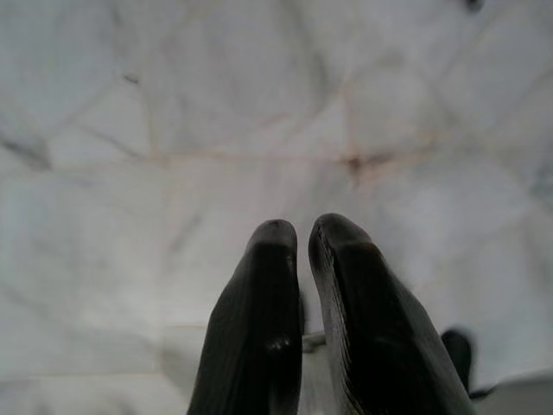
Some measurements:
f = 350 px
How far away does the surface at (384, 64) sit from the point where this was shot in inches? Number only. 29.5
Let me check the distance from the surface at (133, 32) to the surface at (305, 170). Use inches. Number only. 19.6
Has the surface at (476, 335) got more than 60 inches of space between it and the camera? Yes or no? no
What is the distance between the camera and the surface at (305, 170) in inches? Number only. 27.2
